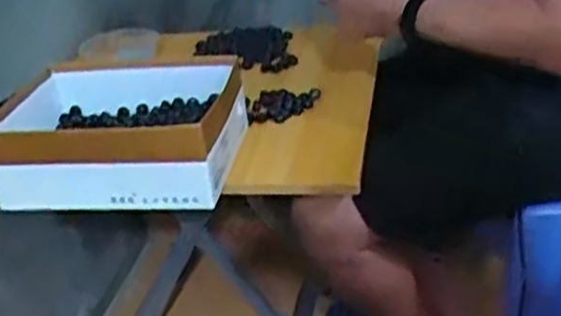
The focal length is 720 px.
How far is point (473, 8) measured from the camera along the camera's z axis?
0.696 meters

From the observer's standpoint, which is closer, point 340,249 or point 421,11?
point 421,11

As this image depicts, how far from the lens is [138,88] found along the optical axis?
925mm

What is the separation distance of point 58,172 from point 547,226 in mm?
572

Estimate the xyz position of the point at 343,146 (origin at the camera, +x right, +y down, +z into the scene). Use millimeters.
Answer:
(84, -16, 960)

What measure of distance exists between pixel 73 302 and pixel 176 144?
22.28 inches

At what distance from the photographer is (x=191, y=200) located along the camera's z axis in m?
0.809

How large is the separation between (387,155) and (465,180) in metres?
0.128

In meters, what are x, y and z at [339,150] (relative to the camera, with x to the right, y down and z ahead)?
(0.079, -0.009, 0.959)

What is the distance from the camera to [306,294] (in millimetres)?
1253

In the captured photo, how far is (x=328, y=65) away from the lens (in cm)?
100.3

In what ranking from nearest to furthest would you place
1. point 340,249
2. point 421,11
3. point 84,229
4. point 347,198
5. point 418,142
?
point 421,11 → point 347,198 → point 340,249 → point 418,142 → point 84,229

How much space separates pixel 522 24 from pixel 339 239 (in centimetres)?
35.0

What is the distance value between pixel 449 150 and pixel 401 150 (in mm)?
77

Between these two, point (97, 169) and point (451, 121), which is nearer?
point (97, 169)

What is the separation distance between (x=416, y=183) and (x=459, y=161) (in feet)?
0.338

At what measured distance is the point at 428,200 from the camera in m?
1.192

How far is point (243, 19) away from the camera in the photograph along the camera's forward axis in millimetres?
1634

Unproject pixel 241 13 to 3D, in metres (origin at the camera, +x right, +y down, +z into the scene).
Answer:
(-0.087, -0.317, 1.593)

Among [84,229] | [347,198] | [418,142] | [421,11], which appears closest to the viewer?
[421,11]

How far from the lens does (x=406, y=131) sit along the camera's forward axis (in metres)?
1.063

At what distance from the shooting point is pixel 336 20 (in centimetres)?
88.6

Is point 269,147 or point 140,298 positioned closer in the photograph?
point 269,147
